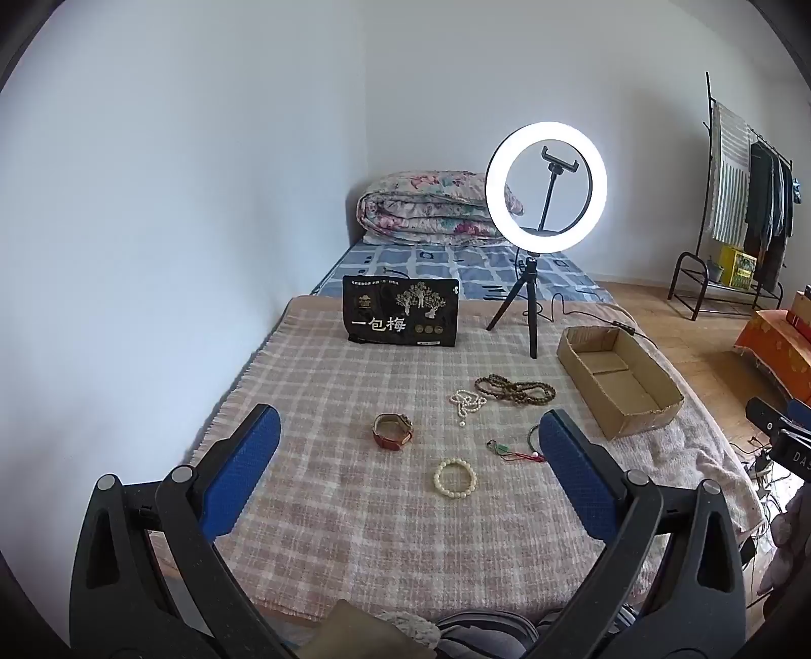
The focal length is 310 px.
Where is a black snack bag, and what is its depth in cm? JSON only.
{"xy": [384, 309], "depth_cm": 63.5}
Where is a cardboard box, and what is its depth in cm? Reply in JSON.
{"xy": [626, 390], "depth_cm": 48.5}
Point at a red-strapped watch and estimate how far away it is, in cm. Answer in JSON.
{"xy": [393, 431], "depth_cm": 45.1}
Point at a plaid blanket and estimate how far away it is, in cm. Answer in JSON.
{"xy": [344, 518], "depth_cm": 32.4}
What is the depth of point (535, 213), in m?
1.74
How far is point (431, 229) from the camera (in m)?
1.35
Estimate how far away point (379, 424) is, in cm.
46.2
